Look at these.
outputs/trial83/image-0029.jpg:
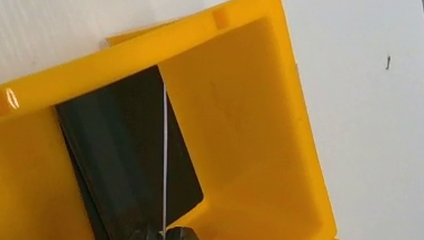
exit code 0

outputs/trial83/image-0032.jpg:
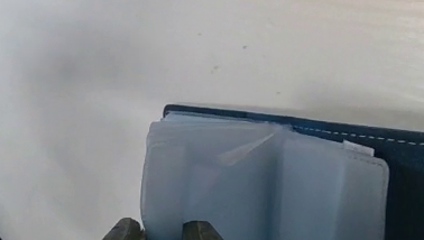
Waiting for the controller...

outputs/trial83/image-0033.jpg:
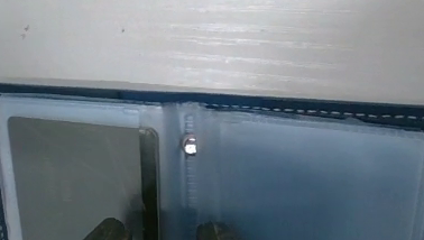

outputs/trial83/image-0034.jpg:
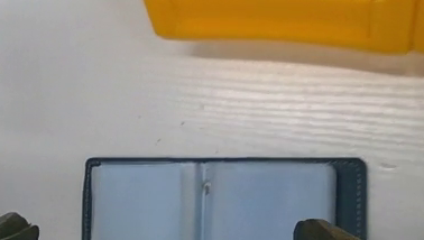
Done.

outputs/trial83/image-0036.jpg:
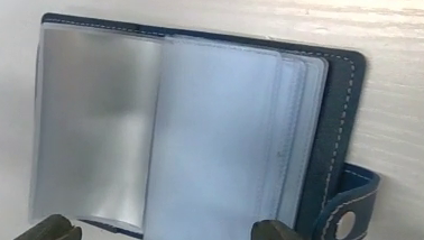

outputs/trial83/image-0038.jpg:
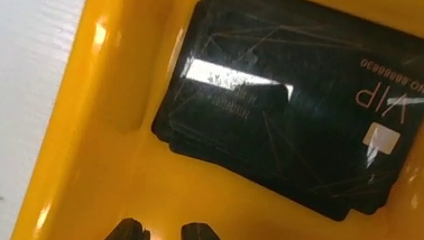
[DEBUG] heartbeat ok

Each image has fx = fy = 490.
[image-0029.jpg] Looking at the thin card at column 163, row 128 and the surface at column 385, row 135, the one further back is the surface at column 385, row 135.
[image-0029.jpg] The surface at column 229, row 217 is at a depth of 25 cm.
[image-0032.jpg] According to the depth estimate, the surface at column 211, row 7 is 22 cm from the camera.
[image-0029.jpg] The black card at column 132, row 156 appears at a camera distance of 23 cm.
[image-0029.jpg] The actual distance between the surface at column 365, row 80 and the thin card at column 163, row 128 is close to 20 cm.
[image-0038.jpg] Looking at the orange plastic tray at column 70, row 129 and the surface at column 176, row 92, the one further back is the surface at column 176, row 92.
